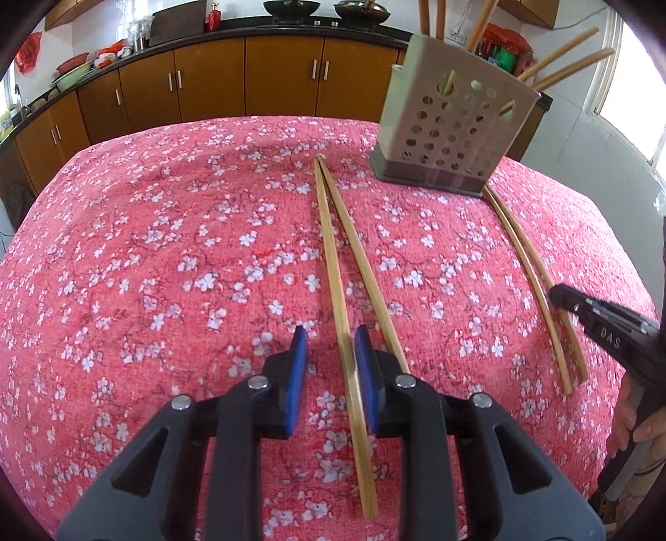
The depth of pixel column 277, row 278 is 0.148 m.
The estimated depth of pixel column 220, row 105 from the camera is 1.041 m.
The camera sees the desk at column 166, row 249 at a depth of 0.148 m.
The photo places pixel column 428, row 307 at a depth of 0.149 m.
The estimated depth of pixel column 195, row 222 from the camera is 0.165 m.
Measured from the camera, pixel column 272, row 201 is 0.187 m away.
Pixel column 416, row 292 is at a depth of 0.155 m.
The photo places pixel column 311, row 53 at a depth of 0.882 m.
